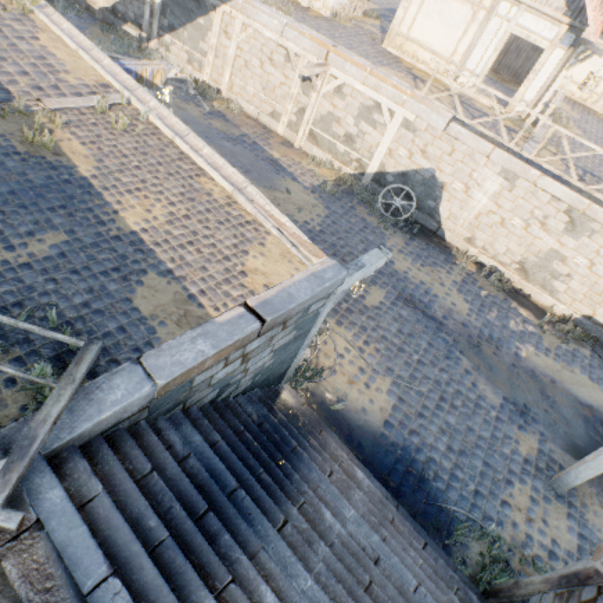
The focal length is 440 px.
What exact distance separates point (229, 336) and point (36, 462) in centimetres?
201

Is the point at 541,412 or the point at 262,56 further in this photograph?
the point at 262,56

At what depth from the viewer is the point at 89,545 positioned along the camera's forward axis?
10.6 ft

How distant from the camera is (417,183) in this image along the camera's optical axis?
1379 cm

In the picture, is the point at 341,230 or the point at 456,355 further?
the point at 341,230

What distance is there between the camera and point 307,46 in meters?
13.2

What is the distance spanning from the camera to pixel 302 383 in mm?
8640

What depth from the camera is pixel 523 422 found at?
10.1 metres

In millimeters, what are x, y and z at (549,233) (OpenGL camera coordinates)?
(7090, 1991, -12539)

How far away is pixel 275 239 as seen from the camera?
6197 mm

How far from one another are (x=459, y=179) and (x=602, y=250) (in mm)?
4273

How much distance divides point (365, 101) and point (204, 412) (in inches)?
441

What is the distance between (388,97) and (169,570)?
12.8 m

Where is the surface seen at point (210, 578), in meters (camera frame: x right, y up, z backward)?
(-0.75, -2.25, -3.86)

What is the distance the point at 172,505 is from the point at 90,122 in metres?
5.56

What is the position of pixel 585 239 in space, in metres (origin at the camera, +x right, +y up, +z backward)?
(7.84, 1.77, -12.13)

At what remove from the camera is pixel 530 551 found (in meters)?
8.14

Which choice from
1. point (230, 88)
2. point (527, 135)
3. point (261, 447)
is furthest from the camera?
point (230, 88)

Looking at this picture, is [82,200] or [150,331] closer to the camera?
[150,331]

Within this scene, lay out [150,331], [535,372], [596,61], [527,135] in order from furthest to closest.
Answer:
[596,61] > [527,135] > [535,372] > [150,331]

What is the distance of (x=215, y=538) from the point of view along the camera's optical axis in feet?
13.9

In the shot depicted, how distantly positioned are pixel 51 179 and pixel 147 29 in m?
13.9

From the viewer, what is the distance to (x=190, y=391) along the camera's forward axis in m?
5.12
